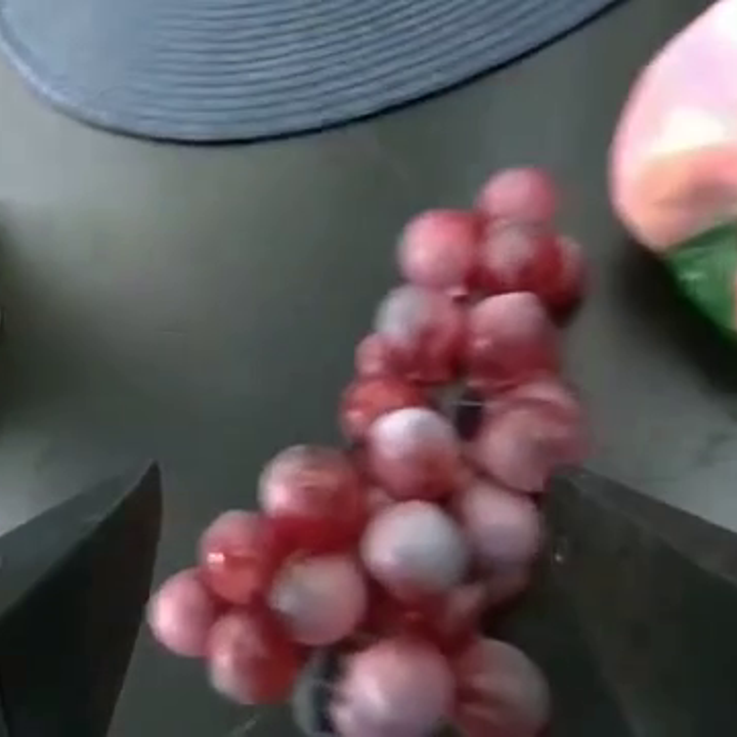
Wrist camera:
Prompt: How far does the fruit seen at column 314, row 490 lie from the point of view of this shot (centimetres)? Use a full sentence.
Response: The fruit seen at column 314, row 490 has a depth from the camera of 12.3 cm.

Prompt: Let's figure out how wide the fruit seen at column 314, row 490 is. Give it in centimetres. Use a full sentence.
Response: To fit around the fruit seen at column 314, row 490, the fingers should spread 2.0 cm.

